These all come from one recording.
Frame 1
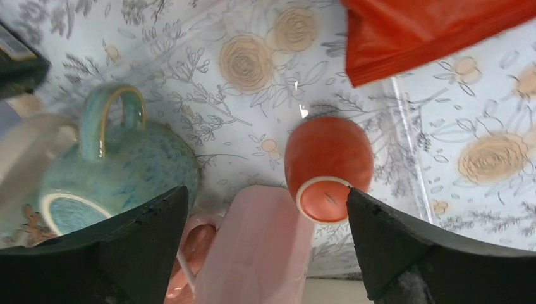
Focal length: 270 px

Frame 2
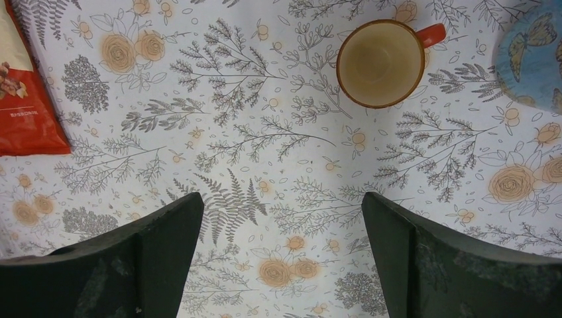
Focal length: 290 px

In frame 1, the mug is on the left.
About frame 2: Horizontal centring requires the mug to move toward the left.
